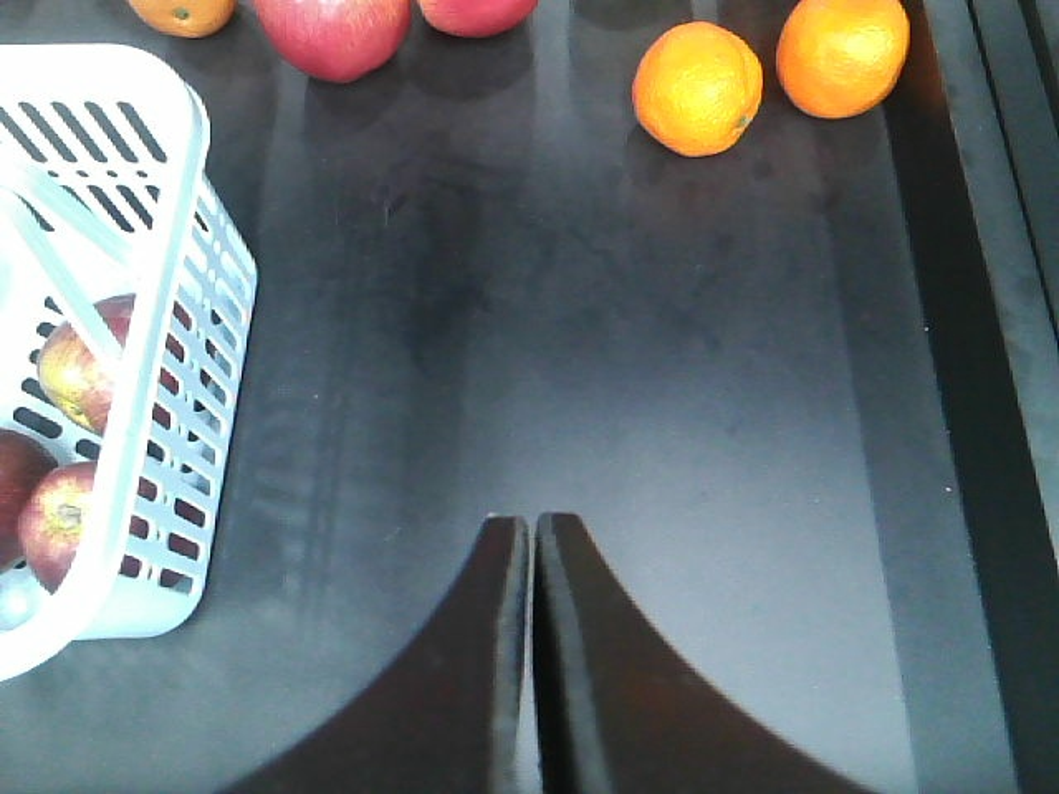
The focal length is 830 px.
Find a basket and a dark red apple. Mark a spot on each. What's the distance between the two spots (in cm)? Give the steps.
Basket: pixel (123, 164), depth ≈ 42.6 cm
Dark red apple: pixel (336, 40), depth ≈ 49.3 cm
Gap across the image ≈ 13.0 cm
Depth gap = 49.3 − 42.6 = 6.7 cm
Total distance = √(gap across the image² + depth gap²) = √(13.0² + 6.7²) = 14.6 cm
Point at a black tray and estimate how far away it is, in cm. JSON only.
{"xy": [766, 356], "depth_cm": 45.9}
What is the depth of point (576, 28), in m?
0.55
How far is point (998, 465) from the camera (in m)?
0.40
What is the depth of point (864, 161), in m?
0.50
